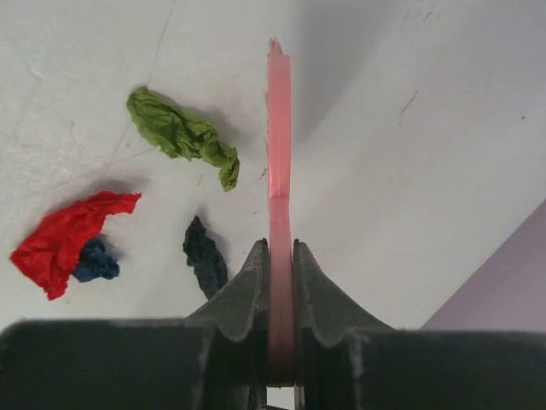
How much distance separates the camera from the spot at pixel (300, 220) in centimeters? That's 35.4 cm.
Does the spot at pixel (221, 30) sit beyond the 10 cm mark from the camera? Yep
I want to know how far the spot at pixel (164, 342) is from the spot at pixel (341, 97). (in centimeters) Looks like 29.8 cm.
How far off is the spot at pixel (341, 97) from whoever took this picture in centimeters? Looks like 30.5 cm.
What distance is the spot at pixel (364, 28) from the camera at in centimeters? Depth: 28.3 cm.
